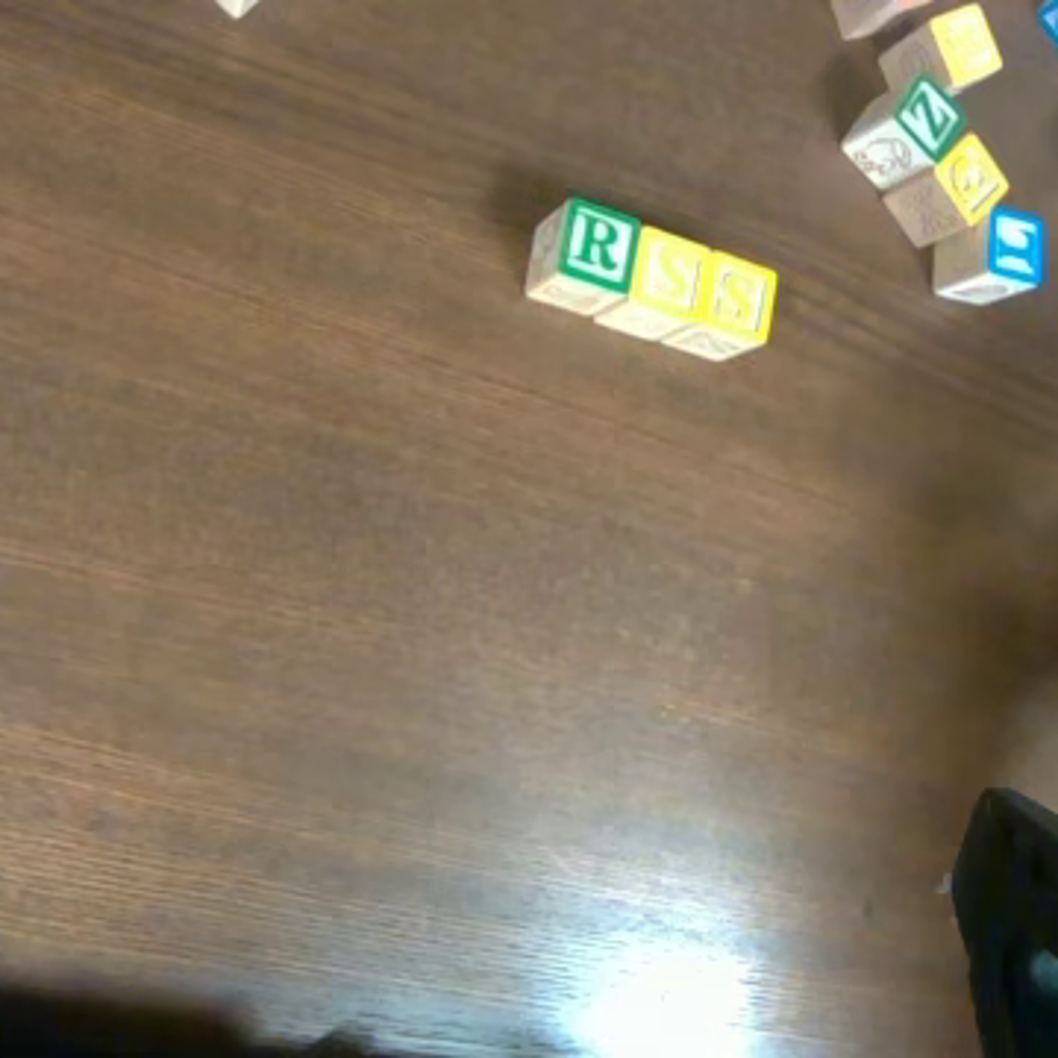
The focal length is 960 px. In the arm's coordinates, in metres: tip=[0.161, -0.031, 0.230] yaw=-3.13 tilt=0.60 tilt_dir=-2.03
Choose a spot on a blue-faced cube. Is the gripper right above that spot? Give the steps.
Blue-faced cube: pixel (991, 260)
Going straight down, the gripper lands at: (209, 674)
Offset right in the image ~ 0.321 m
Offset up in the image ~ 0.173 m
Image right, in the arm's axes = (cos(yaw), sin(yaw)) = (cos(-3.13), sin(-3.13)) = (-1.000, -0.012)
Image up, in the arm's axes = (-sin(yaw), cos(yaw)) = (0.012, -1.000)
Move = offset right * image right + offset up * image up = 0.321 * (-1.000, -0.012) + 0.173 * (0.012, -1.000) = (-0.319, -0.177) m
Goal = tip + move = (0.161, -0.031) + (-0.319, -0.177) = (-0.158, -0.208) m
Length of the move = sqrt((-0.319)**2 + (-0.177)**2) = 0.365 m
Lined up (within 0.02 m)? 0.365 >= 0.02, so no
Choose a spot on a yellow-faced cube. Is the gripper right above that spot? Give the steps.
Yellow-faced cube: pixel (671, 260)
Going straight down, the gripper lands at: (209, 674)
Offset right in the image ~ 0.163 m
Offset up in the image ~ 0.154 m
Image right, in the arm's axes = (cos(yaw), sin(yaw)) = (cos(-3.13), sin(-3.13)) = (-1.000, -0.012)
Image up, in the arm's axes = (-sin(yaw), cos(yaw)) = (0.012, -1.000)
Move = offset right * image right + offset up * image up = 0.163 * (-1.000, -0.012) + 0.154 * (0.012, -1.000) = (-0.161, -0.156) m
Goal = tip + move = (0.161, -0.031) + (-0.161, -0.156) = (0.000, -0.187) m
Length of the move = sqrt((-0.161)**2 + (-0.156)**2) = 0.224 m
Lined up (within 0.02 m)? 0.224 >= 0.02, so no
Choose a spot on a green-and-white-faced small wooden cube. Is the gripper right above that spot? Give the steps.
Green-and-white-faced small wooden cube: pixel (586, 239)
Going straight down, the gripper lands at: (209, 674)
Offset right in the image ~ 0.128 m
Offset up in the image ~ 0.159 m
Image right, in the arm's axes = (cos(yaw), sin(yaw)) = (cos(-3.13), sin(-3.13)) = (-1.000, -0.012)
Image up, in the arm's axes = (-sin(yaw), cos(yaw)) = (0.012, -1.000)
Move = offset right * image right + offset up * image up = 0.128 * (-1.000, -0.012) + 0.159 * (0.012, -1.000) = (-0.126, -0.161) m
Goal = tip + move = (0.161, -0.031) + (-0.126, -0.161) = (0.035, -0.192) m
Length of the move = sqrt((-0.126)**2 + (-0.161)**2) = 0.204 m
Lined up (within 0.02 m)? 0.204 >= 0.02, so no
